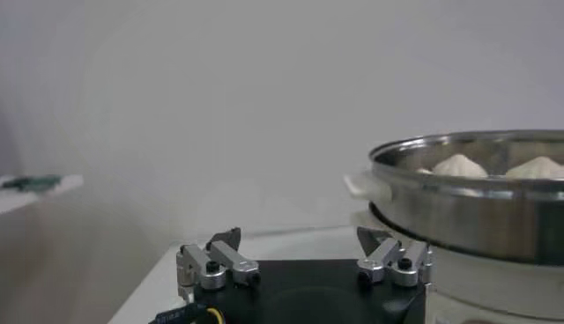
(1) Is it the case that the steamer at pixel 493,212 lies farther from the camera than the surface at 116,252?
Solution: nope
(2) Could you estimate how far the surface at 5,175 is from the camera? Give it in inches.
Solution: 27
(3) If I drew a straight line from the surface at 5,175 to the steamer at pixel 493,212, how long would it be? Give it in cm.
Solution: 94
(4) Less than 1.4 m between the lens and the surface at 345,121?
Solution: yep
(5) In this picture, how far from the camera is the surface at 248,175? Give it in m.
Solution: 0.67
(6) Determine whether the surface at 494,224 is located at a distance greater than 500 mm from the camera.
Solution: nope
